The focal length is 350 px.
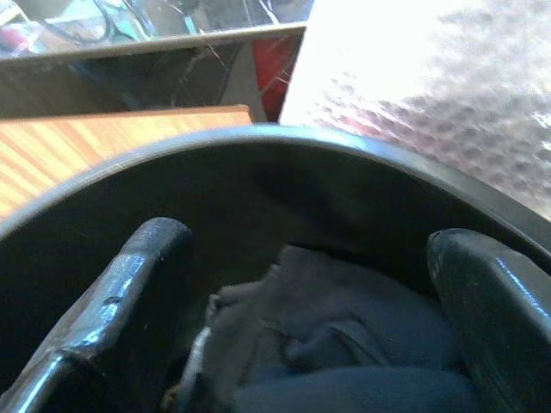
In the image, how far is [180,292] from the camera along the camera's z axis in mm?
87

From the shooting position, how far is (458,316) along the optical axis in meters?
0.087

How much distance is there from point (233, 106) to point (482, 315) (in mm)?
371

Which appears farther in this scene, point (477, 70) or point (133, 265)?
point (477, 70)

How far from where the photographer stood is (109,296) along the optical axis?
0.062m

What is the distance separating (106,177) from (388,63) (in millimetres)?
141

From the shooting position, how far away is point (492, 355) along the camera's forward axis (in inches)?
2.86

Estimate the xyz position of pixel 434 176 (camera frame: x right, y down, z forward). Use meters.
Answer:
(0.051, -0.010, 0.115)

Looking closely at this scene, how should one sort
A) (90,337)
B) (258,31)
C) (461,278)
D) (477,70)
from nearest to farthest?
(90,337), (461,278), (477,70), (258,31)

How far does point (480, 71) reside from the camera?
0.133 metres

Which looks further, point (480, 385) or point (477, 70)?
point (477, 70)

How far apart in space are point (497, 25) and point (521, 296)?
106 millimetres

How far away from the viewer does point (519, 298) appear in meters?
0.066

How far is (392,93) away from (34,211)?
0.176 metres

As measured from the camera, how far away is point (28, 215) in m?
0.167

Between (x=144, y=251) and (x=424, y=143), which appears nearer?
(x=144, y=251)

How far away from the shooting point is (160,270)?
2.94 inches

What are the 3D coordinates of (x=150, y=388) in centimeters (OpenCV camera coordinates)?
(-2.6, 3.7, 7.0)

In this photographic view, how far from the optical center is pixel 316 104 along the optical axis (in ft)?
0.614

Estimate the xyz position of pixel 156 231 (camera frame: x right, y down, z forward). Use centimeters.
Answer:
(-3.0, 0.6, 8.5)

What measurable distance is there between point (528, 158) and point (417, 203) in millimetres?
57

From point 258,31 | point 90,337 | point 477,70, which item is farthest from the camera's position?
point 258,31

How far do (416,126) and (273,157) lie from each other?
0.064m
